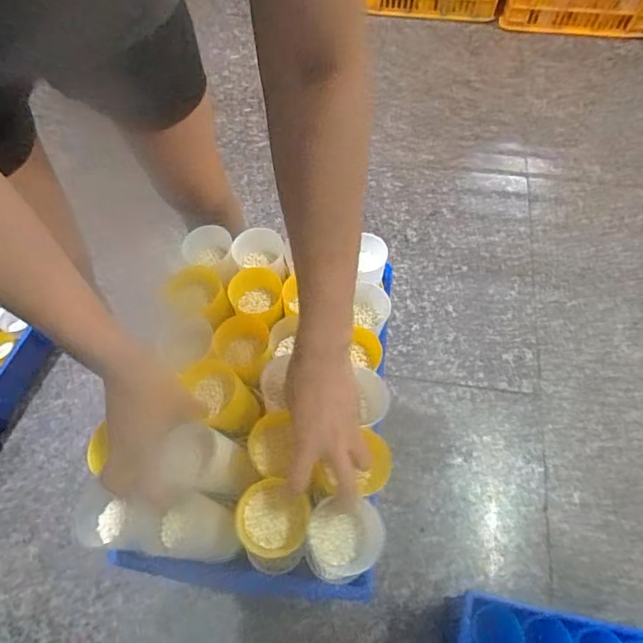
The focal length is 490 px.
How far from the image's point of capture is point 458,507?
901 mm

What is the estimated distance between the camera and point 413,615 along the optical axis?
830mm

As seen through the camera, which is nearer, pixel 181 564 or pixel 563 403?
pixel 181 564

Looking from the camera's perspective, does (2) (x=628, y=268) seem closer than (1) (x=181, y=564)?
No

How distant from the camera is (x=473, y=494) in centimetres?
90.7

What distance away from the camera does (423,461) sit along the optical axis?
0.93 meters

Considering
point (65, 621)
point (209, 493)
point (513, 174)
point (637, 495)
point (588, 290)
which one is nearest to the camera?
point (209, 493)

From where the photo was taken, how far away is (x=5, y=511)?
906 millimetres

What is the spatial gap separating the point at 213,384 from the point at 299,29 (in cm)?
35.0

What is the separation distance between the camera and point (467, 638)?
0.65m

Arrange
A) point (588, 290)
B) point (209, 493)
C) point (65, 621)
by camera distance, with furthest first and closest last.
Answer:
point (588, 290)
point (65, 621)
point (209, 493)

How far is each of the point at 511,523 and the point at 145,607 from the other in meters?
0.67

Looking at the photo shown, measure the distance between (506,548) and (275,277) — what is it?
67.2cm

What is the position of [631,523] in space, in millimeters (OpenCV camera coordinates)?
(581, 378, 911)

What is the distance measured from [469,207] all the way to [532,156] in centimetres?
28.3

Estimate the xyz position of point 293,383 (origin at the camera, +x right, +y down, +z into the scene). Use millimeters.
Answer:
(-24, 52, 410)

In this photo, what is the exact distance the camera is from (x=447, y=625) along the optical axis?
0.81 meters

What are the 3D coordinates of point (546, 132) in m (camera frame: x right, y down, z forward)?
(0.619, -0.520, 1.339)

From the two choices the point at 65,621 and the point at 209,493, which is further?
the point at 65,621

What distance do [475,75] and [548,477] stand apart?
118.1cm

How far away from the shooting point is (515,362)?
1.02 meters

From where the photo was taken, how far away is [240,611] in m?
0.83

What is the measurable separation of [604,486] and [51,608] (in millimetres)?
1026
